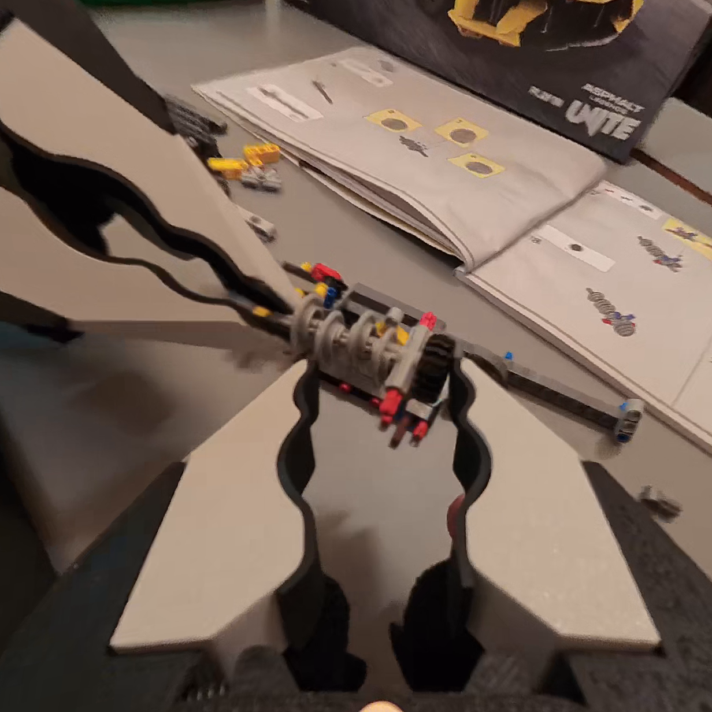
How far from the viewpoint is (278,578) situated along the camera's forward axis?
0.067 m

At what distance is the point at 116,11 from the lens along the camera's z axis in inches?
17.90

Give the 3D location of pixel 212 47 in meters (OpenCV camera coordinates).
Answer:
(-0.115, -0.252, 0.437)

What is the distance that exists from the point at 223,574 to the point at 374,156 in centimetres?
31.6

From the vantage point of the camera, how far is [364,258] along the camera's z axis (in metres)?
0.286

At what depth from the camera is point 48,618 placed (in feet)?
0.211

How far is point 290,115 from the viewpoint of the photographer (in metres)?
0.375

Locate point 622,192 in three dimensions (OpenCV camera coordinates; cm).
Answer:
(21.1, -12.4, 36.6)

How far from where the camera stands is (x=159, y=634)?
0.199 feet

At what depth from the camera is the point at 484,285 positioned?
276 millimetres

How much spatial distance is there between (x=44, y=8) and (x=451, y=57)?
1.305 feet

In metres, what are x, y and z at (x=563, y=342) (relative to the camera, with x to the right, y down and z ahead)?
(0.116, -0.005, 0.252)

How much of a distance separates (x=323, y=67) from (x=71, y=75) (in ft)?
1.161

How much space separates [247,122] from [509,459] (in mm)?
348

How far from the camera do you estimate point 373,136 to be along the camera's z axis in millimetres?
363

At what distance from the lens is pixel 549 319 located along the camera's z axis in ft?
0.861
